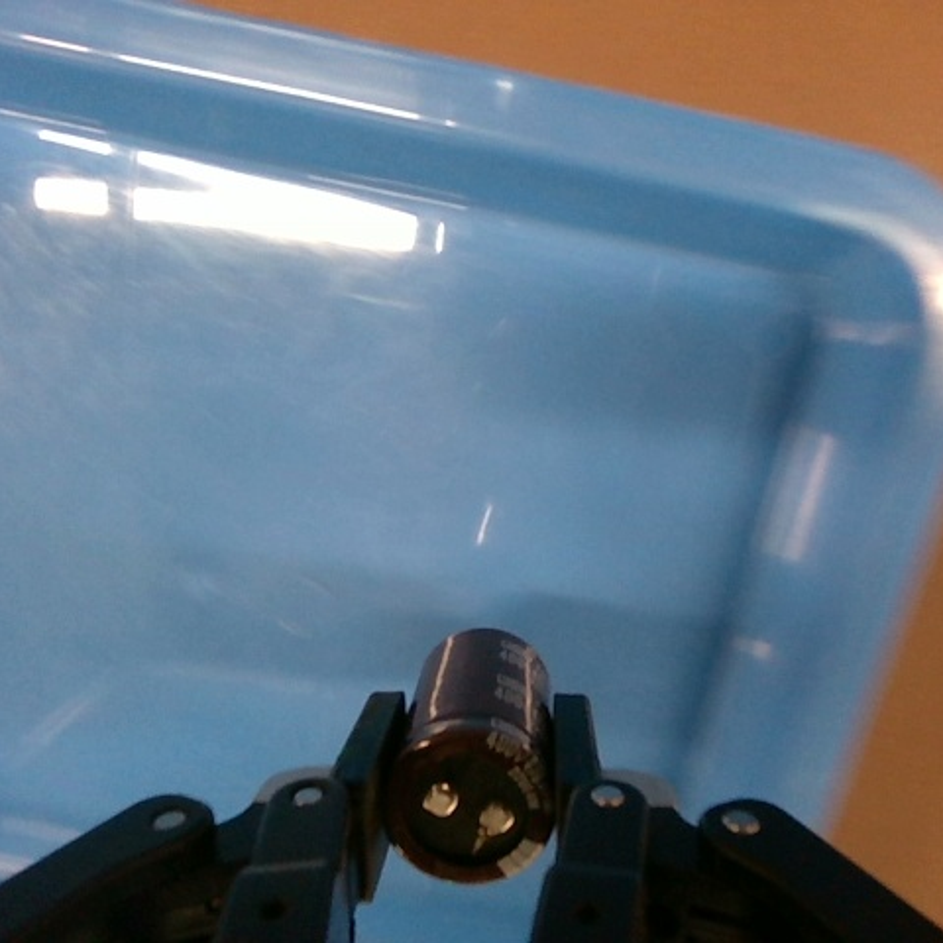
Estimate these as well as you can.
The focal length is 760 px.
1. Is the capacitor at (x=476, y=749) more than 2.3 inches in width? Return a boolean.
False
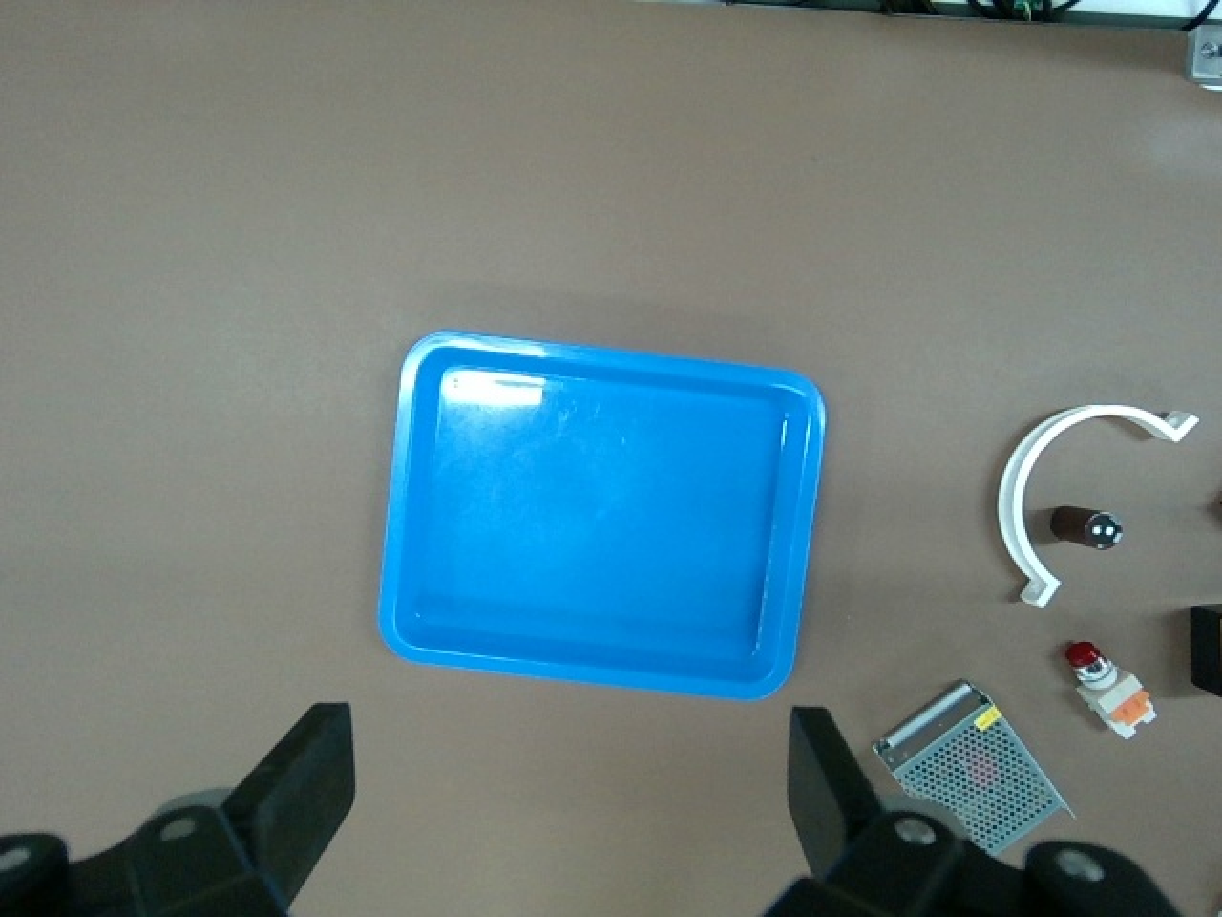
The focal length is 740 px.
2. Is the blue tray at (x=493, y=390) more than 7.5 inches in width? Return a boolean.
True
